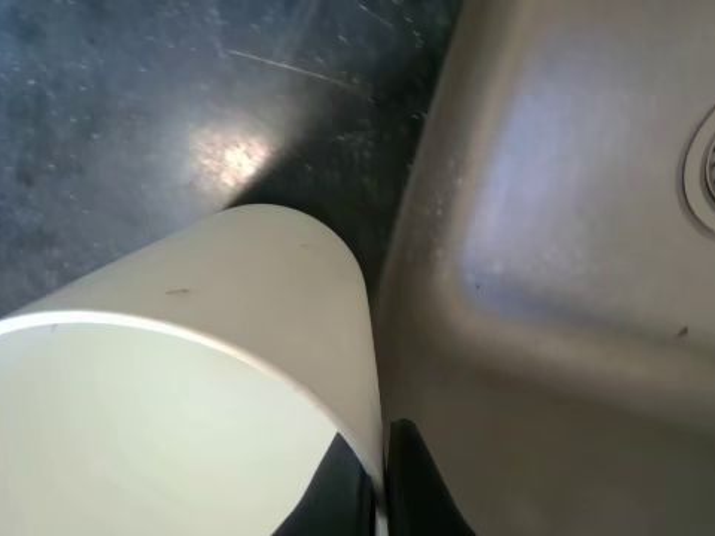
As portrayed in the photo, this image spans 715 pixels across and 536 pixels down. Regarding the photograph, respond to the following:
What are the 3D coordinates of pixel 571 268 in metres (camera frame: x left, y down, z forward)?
(-0.062, 0.000, 0.139)

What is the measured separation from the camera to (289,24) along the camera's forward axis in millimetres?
121

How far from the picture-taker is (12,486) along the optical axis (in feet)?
0.33

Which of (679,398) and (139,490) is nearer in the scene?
(139,490)

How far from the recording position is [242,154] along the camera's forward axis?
13.7cm

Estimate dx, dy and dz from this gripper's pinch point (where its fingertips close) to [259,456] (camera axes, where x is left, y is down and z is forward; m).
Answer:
(0.031, 0.016, 0.037)

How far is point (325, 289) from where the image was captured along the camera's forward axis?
0.11 meters

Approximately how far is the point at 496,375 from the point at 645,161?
79 mm

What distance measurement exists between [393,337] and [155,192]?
0.279 feet

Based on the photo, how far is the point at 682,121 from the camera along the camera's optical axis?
11.7 centimetres

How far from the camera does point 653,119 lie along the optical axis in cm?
11.8

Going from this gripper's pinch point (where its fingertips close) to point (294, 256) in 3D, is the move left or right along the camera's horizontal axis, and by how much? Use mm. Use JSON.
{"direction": "left", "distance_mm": 19}

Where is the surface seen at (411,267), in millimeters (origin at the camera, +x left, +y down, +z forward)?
(-17, 0, 147)

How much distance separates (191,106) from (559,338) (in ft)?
0.42

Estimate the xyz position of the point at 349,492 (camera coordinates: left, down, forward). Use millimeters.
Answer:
(1, 32, 70)

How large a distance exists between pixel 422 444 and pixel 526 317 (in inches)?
3.11

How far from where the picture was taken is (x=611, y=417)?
6.45 inches

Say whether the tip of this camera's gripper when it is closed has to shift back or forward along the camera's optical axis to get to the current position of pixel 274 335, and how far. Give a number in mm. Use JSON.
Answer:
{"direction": "back", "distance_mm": 19}

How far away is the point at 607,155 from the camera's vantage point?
0.404ft

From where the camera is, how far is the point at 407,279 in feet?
0.49

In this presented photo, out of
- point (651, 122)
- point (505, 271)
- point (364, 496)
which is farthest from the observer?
point (505, 271)

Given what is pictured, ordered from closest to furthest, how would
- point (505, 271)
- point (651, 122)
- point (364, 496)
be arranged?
point (364, 496) < point (651, 122) < point (505, 271)

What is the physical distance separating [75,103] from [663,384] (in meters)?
0.20

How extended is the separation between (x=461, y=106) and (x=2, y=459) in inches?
5.04

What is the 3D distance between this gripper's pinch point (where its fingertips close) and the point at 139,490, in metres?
0.06

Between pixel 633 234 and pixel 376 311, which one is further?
pixel 376 311

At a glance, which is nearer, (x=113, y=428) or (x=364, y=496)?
(x=364, y=496)
